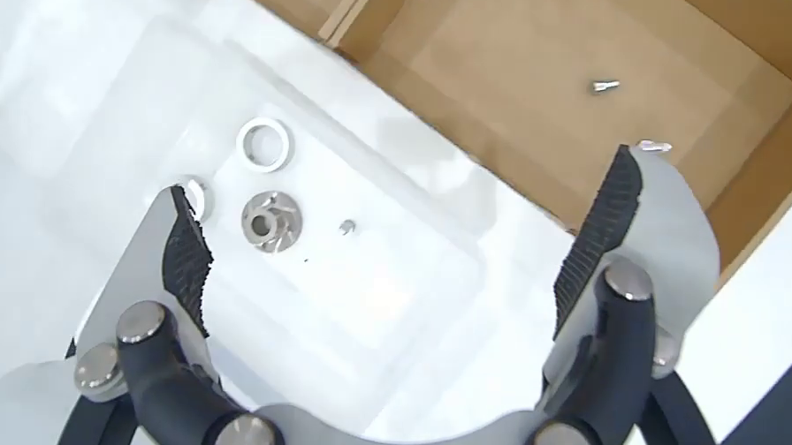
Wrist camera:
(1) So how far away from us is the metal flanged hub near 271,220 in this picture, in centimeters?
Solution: roughly 36.8 cm
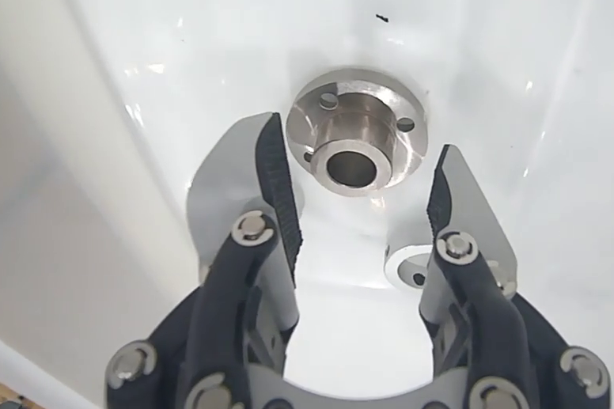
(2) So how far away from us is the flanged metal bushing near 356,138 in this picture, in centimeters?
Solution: roughly 12.9 cm
